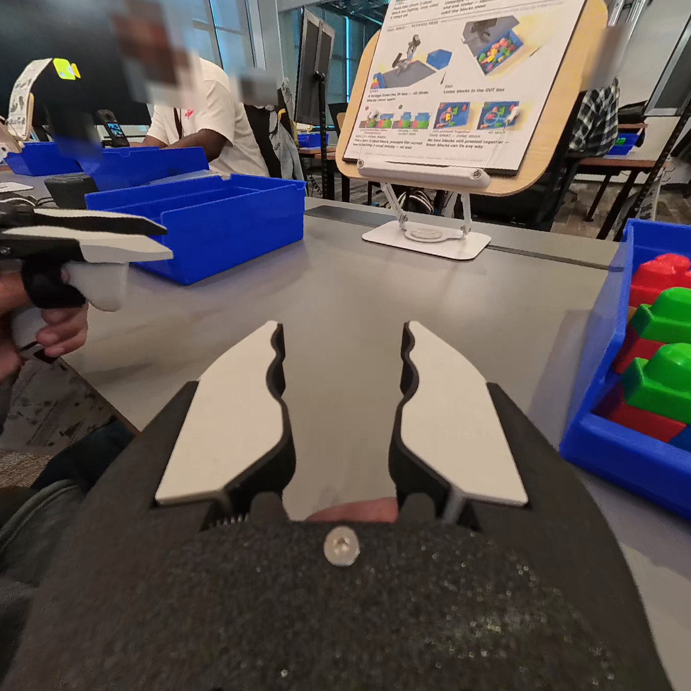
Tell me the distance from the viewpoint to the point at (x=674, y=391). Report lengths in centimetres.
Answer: Maybe 17.3 cm.
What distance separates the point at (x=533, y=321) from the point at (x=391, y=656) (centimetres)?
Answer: 38.2 cm or so.
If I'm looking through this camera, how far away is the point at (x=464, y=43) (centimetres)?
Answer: Estimated at 41.5 cm.
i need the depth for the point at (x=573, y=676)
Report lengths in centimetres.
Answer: 3.7 cm.
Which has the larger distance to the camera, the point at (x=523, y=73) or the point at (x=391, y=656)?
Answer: The point at (x=523, y=73).
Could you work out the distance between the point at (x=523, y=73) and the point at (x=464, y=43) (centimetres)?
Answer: Looks like 10.4 cm.
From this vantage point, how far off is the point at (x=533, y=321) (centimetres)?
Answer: 34.5 cm, roughly.
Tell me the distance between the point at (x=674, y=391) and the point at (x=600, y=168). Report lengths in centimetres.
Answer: Best guess: 245.1 cm.
